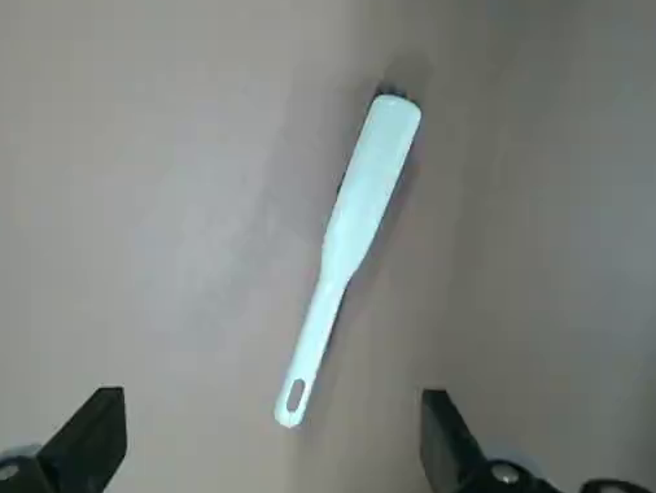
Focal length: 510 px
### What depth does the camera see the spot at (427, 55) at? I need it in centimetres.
41.2 cm

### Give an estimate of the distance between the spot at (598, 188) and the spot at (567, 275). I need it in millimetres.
81 mm

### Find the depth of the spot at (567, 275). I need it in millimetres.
464 mm

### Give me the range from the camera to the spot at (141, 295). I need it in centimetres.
47.5 cm

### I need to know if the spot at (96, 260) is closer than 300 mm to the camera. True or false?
False

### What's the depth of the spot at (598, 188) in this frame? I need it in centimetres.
44.1 cm

